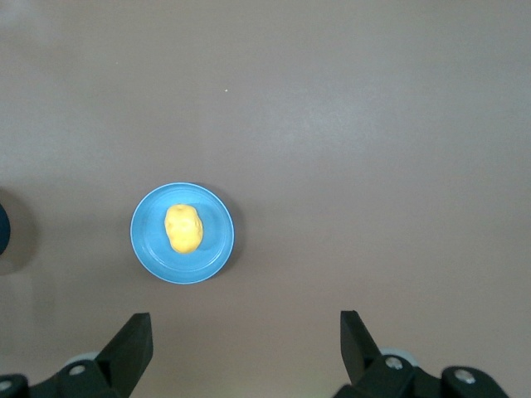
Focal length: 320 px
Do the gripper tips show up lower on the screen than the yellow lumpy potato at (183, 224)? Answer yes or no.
yes
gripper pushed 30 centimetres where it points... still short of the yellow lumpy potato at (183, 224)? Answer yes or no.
yes
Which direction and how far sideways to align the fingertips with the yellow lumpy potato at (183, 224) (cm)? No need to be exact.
left 14 centimetres
